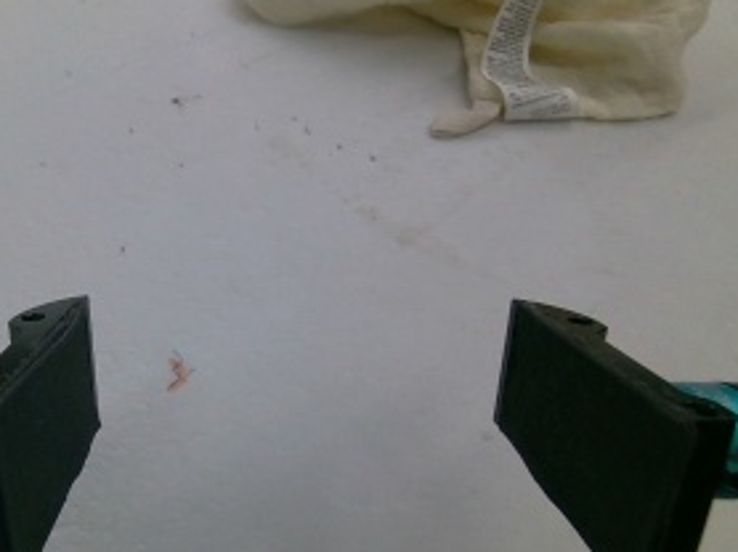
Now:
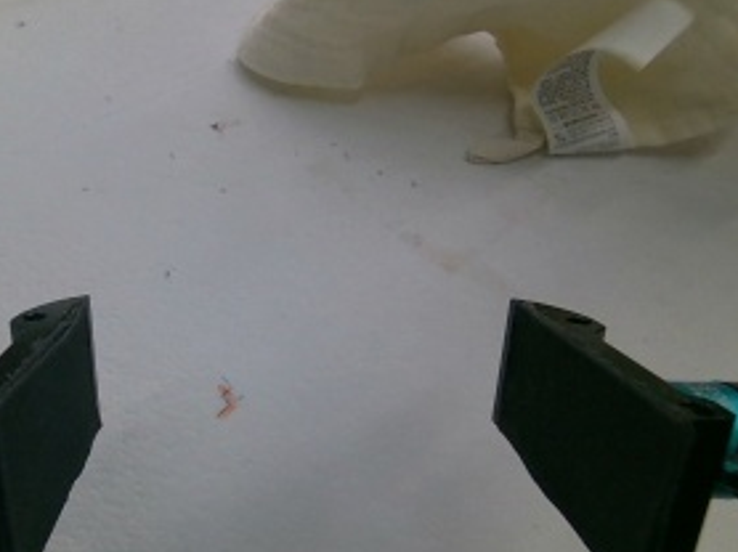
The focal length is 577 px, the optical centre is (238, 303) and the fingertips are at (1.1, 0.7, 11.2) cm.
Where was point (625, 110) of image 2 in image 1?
[571, 84]
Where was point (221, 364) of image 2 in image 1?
[173, 338]
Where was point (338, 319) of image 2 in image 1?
[292, 294]
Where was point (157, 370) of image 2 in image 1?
[109, 344]
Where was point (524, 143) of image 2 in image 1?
[482, 113]
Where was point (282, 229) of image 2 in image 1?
[239, 204]
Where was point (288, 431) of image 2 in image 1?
[237, 403]
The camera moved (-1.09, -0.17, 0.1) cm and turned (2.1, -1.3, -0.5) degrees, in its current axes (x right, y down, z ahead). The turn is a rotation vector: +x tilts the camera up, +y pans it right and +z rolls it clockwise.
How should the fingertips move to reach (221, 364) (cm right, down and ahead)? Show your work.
In image 1: (173, 338)
Lens distortion: small
Without the rotation = (173, 338) rotated by (-2.1, 1.3, 0.5) degrees = (186, 359)
Parallax in x = 186 - 221 = -35 px
Pixels from centre = 186 - 238 = -52 px
Depth = (focal length * move right - pixels from centre * move ahead) / parallax = (577 * (-1.09) - (-52) * 0.1) / (-35) = (-628.93 - (-5.2)) / (-35) = -623.73 / (-35) = 17.8 cm
Right of the camera = (x - centre x) * depth / focal length = (221 - 238) * 17.8 / 577 = -0.5 cm
Down from the camera = (y - centre y) * depth / focal length = (364 - 303) * 17.8 / 577 = 1.9 cm
Offset = (right, down, depth) - fingertips = (-0.5, 1.9, 17.8) - (1.1, 0.7, 11.2) = (-1.6, 1.2, 6.6) cm
If I closed now, would that point be between the fingertips? no
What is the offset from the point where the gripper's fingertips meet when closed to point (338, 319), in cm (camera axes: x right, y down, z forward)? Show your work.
In image 1: (292, 294)
Lens distortion: small
Without the rotation = (292, 294) rotated by (-2.1, 1.3, 0.5) degrees = (305, 316)
Parallax in x = 305 - 338 = -33 px
Pixels from centre = 305 - 238 = 67 px
Depth = (focal length * move right - pixels from centre * move ahead) / parallax = (577 * (-1.09) - 67 * 0.1) / (-33) = (-628.93 - 6.7) / (-33) = -635.63 / (-33) = 19.3 cm
Right of the camera = (x - centre x) * depth / focal length = (338 - 238) * 19.3 / 577 = 3.3 cm
Down from the camera = (y - centre y) * depth / focal length = (319 - 303) * 19.3 / 577 = 0.5 cm
Offset = (right, down, depth) - fingertips = (3.3, 0.5, 19.3) - (1.1, 0.7, 11.2) = (2.2, -0.2, 8.1) cm
If I closed now, would that point be between the fingertips? no
